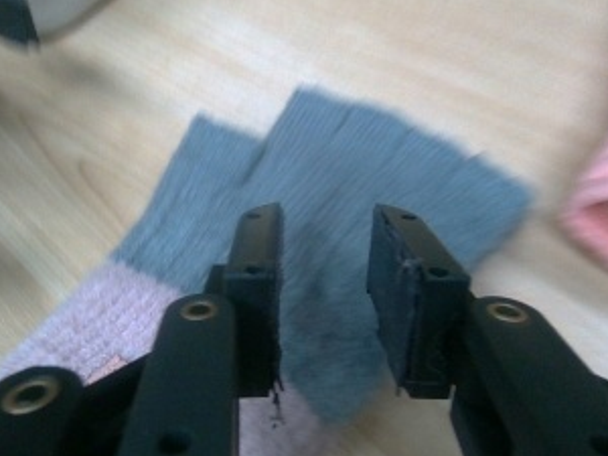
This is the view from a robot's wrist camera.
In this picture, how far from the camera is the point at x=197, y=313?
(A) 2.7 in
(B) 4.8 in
(A)
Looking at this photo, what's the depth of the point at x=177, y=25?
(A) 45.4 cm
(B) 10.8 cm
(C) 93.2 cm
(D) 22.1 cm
(D)
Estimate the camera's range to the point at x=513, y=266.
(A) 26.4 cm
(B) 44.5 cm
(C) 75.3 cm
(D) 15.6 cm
(D)
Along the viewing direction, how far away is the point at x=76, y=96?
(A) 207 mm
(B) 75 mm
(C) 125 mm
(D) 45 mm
(A)
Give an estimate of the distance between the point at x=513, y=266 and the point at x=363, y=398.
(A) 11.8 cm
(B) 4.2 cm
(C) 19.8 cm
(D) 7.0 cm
(D)
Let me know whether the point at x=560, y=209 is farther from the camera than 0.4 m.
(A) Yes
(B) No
(B)
